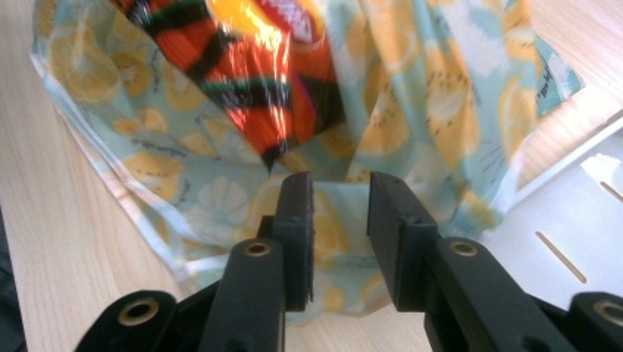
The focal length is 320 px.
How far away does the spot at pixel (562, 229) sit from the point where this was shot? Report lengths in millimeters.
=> Approx. 201 millimeters.
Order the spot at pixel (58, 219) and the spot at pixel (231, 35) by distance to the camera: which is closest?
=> The spot at pixel (231, 35).
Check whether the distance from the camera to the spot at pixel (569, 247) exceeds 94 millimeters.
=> Yep.
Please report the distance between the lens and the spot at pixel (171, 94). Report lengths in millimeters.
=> Approx. 209 millimeters.
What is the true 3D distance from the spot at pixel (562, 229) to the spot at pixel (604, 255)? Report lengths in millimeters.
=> Approx. 26 millimeters.
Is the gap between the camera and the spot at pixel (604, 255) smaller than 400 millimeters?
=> Yep.
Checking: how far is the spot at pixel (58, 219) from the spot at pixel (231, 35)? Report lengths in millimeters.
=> Approx. 166 millimeters.
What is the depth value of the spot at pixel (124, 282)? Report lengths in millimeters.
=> Approx. 183 millimeters.
